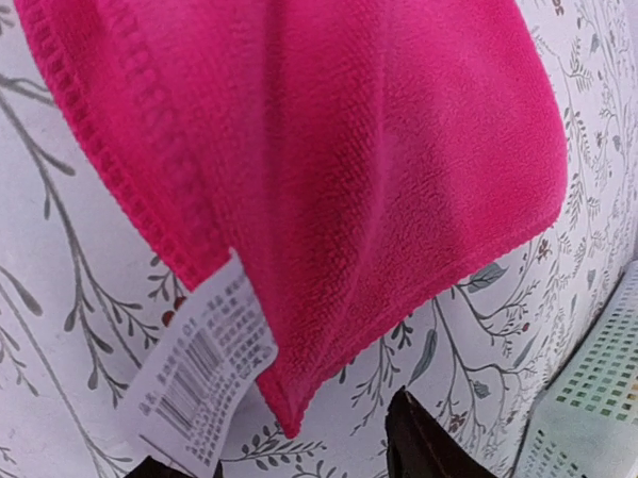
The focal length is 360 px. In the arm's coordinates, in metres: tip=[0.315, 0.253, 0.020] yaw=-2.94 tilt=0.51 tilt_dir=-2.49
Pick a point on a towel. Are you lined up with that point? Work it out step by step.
Towel: pixel (353, 129)
Going straight down, the gripper lands at: (303, 411)
Offset right in the picture ≈ 0.016 m
Offset up in the picture ≈ 0.074 m
Picture right, in the arm's axes = (cos(yaw), sin(yaw)) = (cos(-2.94), sin(-2.94)) = (-0.980, -0.200)
Picture up, in the arm's axes = (-sin(yaw), cos(yaw)) = (0.200, -0.980)
Move = offset right × picture right + offset up × picture up = 0.016 × (-0.980, -0.200) + 0.074 × (0.200, -0.980) = (-0.001, -0.076) m
Target = tip + move = (0.315, 0.253) + (-0.001, -0.076) = (0.314, 0.177) m
Length of the move = √((-0.001)² + (-0.076)²) = 0.076 m
Lined up (within 0.02 m)? 0.076 ≥ 0.02, so no
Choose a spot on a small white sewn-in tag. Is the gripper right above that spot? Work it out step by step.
Small white sewn-in tag: pixel (215, 347)
Going straight down, the gripper lands at: (303, 411)
Offset right in the picture ≈ -0.023 m
Offset up in the picture ≈ 0.032 m
Picture right, in the arm's axes = (cos(yaw), sin(yaw)) = (cos(-2.94), sin(-2.94)) = (-0.980, -0.200)
Picture up, in the arm's axes = (-sin(yaw), cos(yaw)) = (0.200, -0.980)
Move = offset right × picture right + offset up × picture up = -0.023 × (-0.980, -0.200) + 0.032 × (0.200, -0.980) = (0.029, -0.027) m
Target = tip + move = (0.315, 0.253) + (0.029, -0.027) = (0.344, 0.226) m
Length of the move = √(0.029² + (-0.027)²) = 0.040 m
Lined up (within 0.02 m)? 0.040 ≥ 0.02, so no
